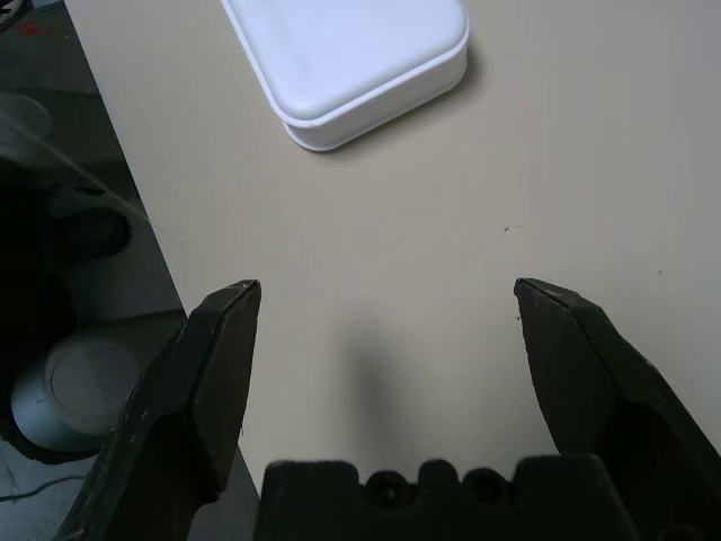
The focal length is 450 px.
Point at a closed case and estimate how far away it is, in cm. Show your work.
Location: (361, 51)
Opposite edges: (257, 76), (462, 76)
Size in pixels = 462 - 257 = 205 px
Actual size: about 9.0 cm
Distance = focal length * actual size / size in pixels = 450 * 9.0 / 205 = 19.8 cm
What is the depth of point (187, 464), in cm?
8.0
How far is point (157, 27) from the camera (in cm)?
22.0
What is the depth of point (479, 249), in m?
0.176
